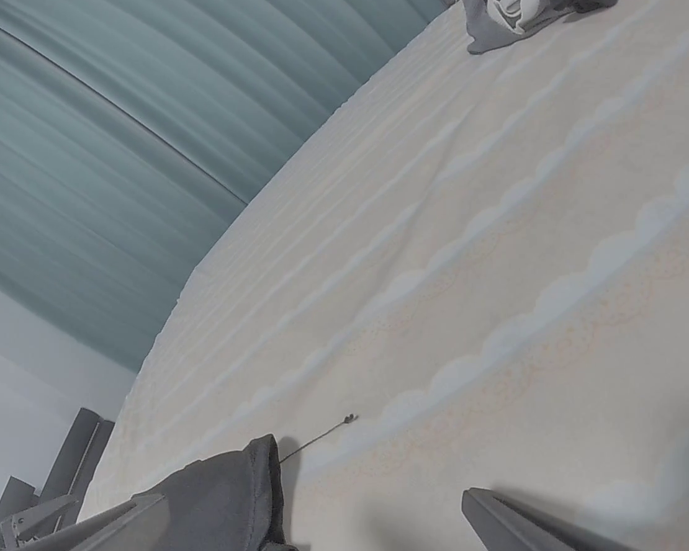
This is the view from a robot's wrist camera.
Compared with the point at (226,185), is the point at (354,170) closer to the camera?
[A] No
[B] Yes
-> [B]
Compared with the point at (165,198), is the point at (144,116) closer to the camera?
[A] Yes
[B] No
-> [A]
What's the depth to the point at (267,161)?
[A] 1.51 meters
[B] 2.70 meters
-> [A]
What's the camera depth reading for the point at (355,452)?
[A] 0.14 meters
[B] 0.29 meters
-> [A]
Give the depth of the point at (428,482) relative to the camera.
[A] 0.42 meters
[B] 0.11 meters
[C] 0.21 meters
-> [B]
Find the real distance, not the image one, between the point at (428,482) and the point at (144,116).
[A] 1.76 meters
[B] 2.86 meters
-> [A]
